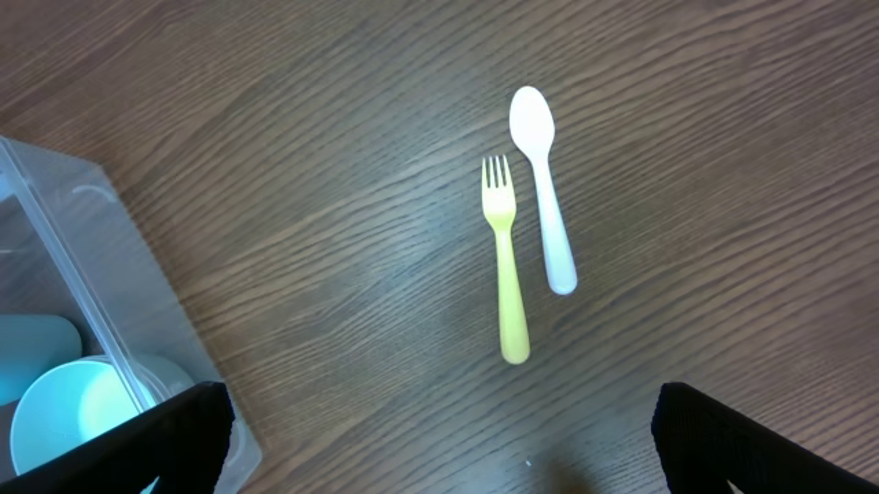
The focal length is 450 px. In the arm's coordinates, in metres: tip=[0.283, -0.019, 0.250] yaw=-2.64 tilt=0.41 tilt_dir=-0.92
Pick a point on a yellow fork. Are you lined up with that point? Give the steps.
Yellow fork: at (499, 198)
Spot straight below the gripper: (458, 282)
Gap right in the picture ≈ 0.032 m
Gap up in the picture ≈ 0.066 m
Picture right, in the arm's axes = (cos(yaw), sin(yaw)) = (cos(-2.64), sin(-2.64)) = (-0.877, -0.481)
Picture up, in the arm's axes = (-sin(yaw), cos(yaw)) = (0.481, -0.877)
Move = gap right × picture right + gap up × picture up = 0.032 × (-0.877, -0.481) + 0.066 × (0.481, -0.877) = (0.004, -0.073) m
New position = tip + move = (0.283, -0.019) + (0.004, -0.073) = (0.287, -0.092) m
Distance to move = √(0.004² + (-0.073)²) = 0.073 m
Lined up (within 0.02 m)? 0.073 ≥ 0.02, so no
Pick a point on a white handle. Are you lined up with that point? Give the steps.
White handle: at (556, 247)
Spot straight below the gripper: (458, 282)
Gap right in the picture ≈ 0.076 m
Gap up in the picture ≈ 0.028 m
Picture right, in the arm's axes = (cos(yaw), sin(yaw)) = (cos(-2.64), sin(-2.64)) = (-0.877, -0.481)
Picture up, in the arm's axes = (-sin(yaw), cos(yaw)) = (0.481, -0.877)
Move = gap right × picture right + gap up × picture up = 0.076 × (-0.877, -0.481) + 0.028 × (0.481, -0.877) = (-0.053, -0.061) m
New position = tip + move = (0.283, -0.019) + (-0.053, -0.061) = (0.230, -0.080) m
Distance to move = √((-0.053)² + (-0.061)²) = 0.081 m
Lined up (within 0.02 m)? 0.081 ≥ 0.02, so no
